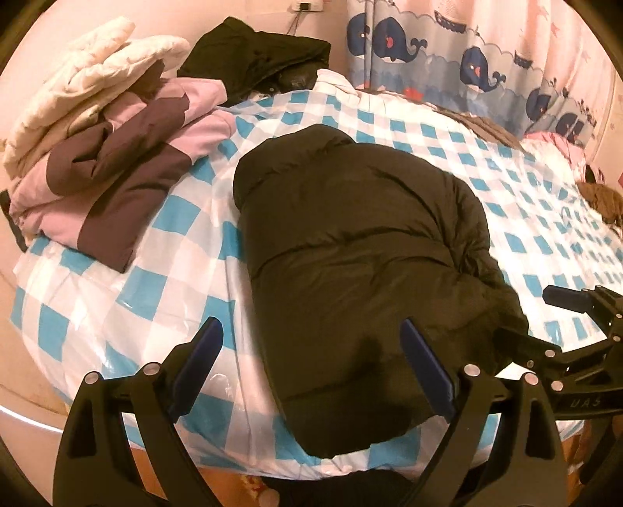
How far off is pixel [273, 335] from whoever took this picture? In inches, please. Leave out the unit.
6.8
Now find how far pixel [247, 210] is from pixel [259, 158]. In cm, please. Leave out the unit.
7.0
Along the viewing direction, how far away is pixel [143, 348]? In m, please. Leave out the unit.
0.197
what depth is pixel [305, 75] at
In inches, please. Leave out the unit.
24.1
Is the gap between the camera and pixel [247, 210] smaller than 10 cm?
no
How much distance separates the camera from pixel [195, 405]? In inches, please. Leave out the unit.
7.5
